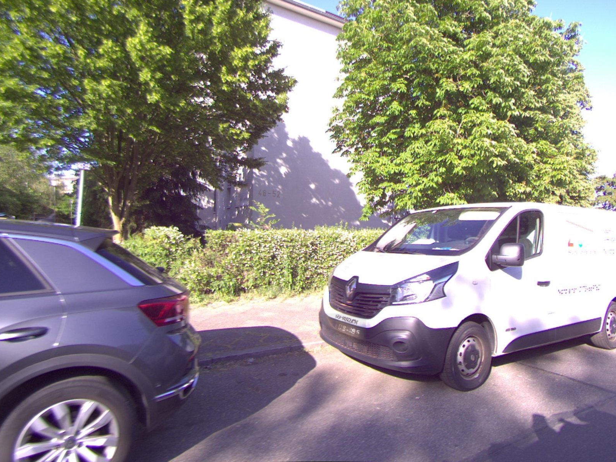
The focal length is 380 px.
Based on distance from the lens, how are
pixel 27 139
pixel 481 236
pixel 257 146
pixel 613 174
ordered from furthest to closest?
pixel 613 174 → pixel 257 146 → pixel 27 139 → pixel 481 236

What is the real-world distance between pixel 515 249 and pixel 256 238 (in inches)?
206

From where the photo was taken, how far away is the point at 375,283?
3772mm

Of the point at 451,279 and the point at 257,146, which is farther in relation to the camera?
the point at 257,146

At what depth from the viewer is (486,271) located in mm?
3801

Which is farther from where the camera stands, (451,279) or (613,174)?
(613,174)

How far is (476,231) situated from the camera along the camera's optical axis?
385cm

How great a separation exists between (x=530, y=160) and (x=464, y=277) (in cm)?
925

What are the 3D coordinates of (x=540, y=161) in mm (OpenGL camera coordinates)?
(6875, 1958, -10932)

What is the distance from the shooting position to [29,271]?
214 centimetres

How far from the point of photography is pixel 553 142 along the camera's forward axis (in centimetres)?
1184

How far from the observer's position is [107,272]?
2.34m

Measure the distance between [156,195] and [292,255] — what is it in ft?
34.5

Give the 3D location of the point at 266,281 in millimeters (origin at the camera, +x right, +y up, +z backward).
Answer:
(-884, -1036, -8142)

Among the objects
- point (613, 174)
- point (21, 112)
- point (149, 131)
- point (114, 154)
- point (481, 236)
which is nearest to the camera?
point (481, 236)

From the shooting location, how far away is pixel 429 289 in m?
3.52

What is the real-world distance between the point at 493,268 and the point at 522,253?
49 cm

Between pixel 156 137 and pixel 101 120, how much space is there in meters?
3.72

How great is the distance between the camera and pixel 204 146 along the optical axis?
10.6 metres

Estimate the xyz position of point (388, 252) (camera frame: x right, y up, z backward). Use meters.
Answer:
(0.90, -0.23, -4.17)

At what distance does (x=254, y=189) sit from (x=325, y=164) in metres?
4.28

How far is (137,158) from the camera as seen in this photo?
10.6 m

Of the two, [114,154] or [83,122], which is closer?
[83,122]
